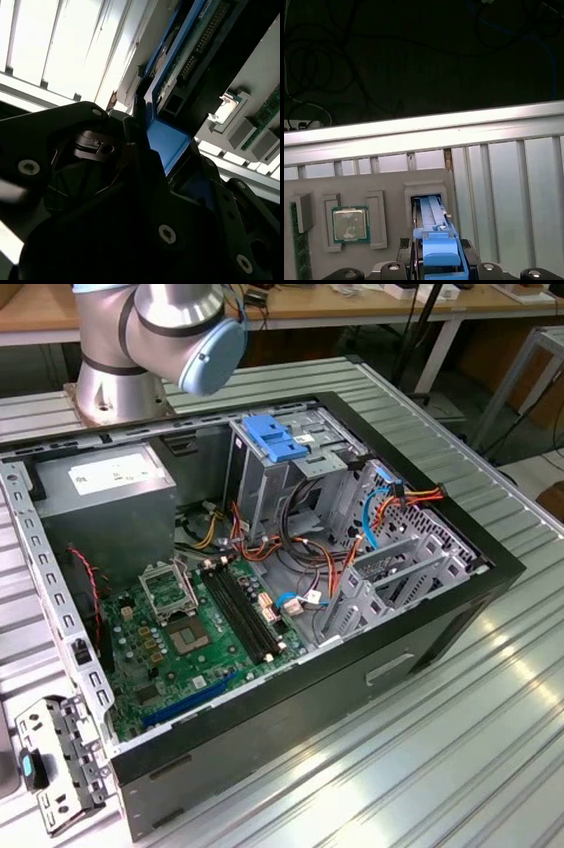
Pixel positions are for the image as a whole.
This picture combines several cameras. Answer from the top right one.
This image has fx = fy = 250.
Of the grey parts tray at pixel (391, 180) and the disk at pixel (442, 264), the one nearer the lens is the disk.
Measured point to point, the disk at pixel (442, 264) and the grey parts tray at pixel (391, 180) are 15.9 centimetres apart.
The distance of the memory stick at pixel (297, 251) from the processor chip at pixel (351, 225) is about 5.6 centimetres.
Edge to edge, the processor chip at pixel (351, 225) spans 3.6 centimetres.
